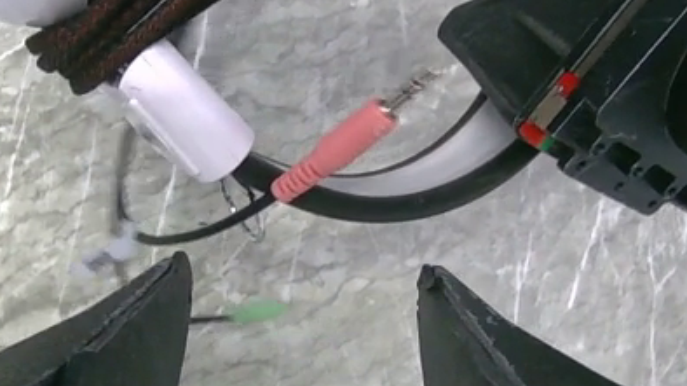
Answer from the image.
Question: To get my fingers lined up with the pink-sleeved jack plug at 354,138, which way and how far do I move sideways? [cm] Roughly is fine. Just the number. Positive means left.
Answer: -1

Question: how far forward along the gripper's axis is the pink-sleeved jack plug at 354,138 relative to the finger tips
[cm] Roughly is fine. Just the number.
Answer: 3

